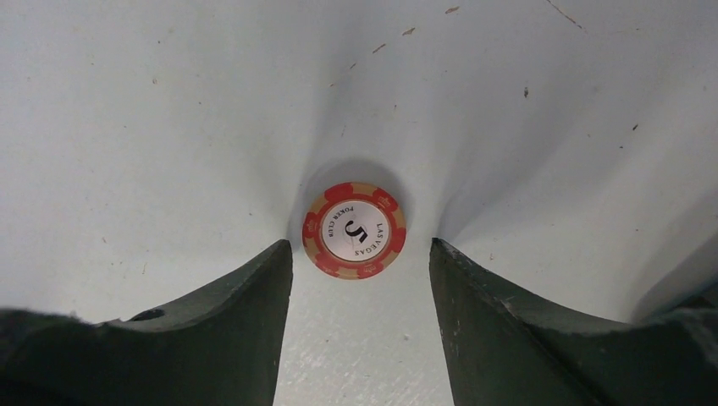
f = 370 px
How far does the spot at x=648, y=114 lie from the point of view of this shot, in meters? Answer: 0.131m.
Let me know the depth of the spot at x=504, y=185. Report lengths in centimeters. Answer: 14.2cm.
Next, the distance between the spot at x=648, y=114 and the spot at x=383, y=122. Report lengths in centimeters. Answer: 9.7cm.
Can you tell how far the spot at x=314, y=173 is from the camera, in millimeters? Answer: 140mm.
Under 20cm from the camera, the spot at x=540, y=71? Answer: Yes.
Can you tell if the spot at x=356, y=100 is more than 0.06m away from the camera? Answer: Yes.
